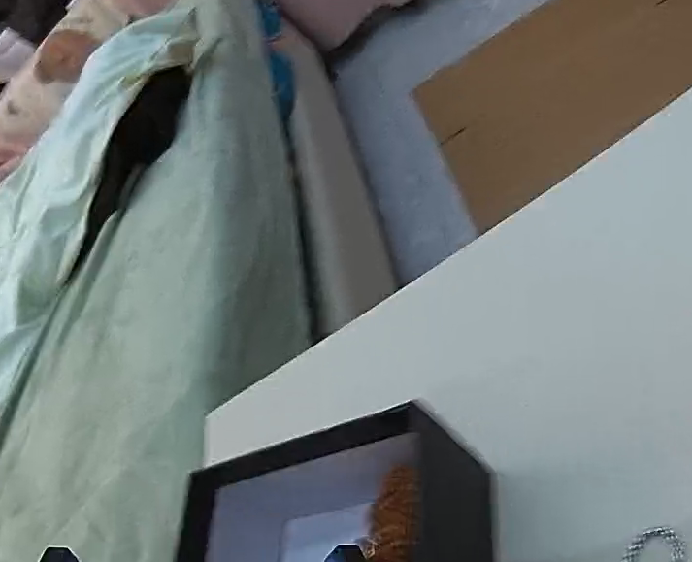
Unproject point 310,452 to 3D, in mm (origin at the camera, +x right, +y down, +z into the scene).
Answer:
(-11, 57, 193)

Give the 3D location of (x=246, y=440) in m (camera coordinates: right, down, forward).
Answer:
(-0.050, 0.080, 0.292)

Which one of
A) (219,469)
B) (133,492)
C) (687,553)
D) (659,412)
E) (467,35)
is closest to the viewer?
(687,553)

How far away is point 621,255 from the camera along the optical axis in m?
0.22

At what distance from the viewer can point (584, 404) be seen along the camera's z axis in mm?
194

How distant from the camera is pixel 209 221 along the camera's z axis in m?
0.51

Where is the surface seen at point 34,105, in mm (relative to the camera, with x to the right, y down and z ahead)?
(-873, -564, 1557)

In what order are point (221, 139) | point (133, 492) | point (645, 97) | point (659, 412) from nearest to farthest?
point (659, 412) → point (133, 492) → point (221, 139) → point (645, 97)

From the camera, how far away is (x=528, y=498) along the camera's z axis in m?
0.19

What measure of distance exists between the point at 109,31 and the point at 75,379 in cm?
131.5

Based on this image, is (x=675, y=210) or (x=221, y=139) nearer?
(x=675, y=210)

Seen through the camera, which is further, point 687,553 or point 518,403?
point 518,403

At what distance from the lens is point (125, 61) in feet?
2.36

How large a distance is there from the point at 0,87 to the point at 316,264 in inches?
67.19

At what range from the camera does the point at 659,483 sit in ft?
0.53

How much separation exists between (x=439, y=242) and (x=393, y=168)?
0.25 metres

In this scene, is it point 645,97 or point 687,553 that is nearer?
point 687,553

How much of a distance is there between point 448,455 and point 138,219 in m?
0.53

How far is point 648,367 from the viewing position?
18.6cm

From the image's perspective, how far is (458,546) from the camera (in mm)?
157

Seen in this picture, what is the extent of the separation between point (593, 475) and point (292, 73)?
3.260 feet

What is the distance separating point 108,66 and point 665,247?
0.72 metres

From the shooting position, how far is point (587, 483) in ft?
0.58
